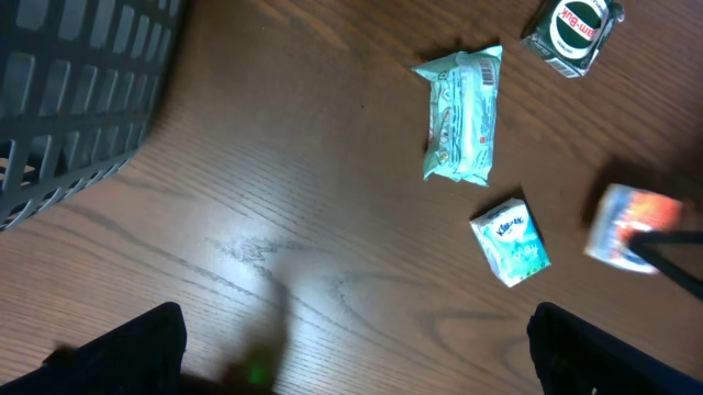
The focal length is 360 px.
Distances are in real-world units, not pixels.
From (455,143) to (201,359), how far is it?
341 mm

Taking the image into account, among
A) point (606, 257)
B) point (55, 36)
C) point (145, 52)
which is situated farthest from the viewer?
point (606, 257)

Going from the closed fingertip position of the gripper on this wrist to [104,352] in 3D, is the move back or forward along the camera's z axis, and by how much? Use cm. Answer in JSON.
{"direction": "back", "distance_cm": 2.5}

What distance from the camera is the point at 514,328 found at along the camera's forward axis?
40.0 centimetres

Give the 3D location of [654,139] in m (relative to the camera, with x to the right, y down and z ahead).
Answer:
(0.308, -0.060, 0.363)

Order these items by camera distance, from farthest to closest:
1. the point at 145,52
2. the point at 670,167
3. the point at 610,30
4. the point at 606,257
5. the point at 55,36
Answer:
the point at 670,167 → the point at 606,257 → the point at 610,30 → the point at 145,52 → the point at 55,36

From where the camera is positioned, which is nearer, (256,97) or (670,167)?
(256,97)

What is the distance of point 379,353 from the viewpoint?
39.3 cm

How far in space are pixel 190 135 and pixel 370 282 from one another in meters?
0.227

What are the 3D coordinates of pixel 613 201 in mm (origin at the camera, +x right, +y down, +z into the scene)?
(247, 3, 337)

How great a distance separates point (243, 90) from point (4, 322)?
333mm

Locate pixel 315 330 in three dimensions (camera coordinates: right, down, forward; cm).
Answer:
(-4.2, 14.2, 38.1)

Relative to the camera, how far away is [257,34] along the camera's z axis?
31.2 cm

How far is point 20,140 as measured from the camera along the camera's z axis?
0.149 meters

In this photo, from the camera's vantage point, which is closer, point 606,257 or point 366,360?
point 606,257

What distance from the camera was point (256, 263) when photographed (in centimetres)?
36.0

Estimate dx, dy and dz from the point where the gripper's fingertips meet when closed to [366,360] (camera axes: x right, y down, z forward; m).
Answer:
(0.014, 0.146, 0.299)

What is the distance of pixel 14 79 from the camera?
0.135 m

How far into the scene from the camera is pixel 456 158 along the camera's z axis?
313 mm

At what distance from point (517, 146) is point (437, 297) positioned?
177 millimetres

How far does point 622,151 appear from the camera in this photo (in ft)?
1.191

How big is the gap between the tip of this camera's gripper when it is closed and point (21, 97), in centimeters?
15.8

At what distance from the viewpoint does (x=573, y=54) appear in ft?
1.021

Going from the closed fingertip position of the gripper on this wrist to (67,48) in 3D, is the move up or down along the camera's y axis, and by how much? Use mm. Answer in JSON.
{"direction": "up", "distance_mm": 100}

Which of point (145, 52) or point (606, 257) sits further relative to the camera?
point (606, 257)

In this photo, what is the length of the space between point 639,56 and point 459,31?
0.182 meters

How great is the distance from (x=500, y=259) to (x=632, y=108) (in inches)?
7.99
